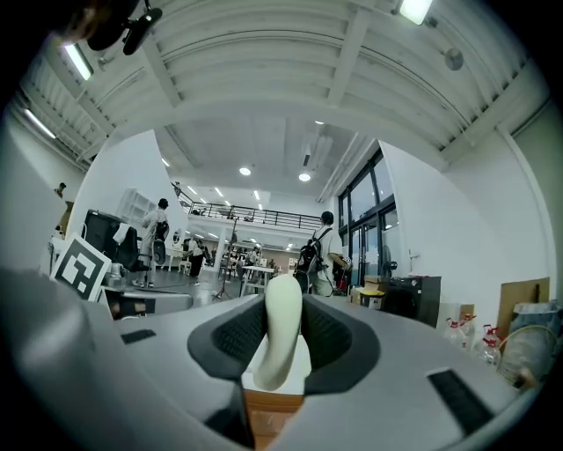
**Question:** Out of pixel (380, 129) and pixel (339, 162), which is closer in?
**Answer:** Closer: pixel (380, 129)

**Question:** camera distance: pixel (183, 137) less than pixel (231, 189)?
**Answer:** yes

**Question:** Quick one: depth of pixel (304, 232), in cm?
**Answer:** The camera is 661cm from pixel (304, 232).

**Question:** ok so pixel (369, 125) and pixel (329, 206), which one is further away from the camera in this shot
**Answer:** It's pixel (329, 206).

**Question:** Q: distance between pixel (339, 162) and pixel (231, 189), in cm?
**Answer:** Roughly 561cm.

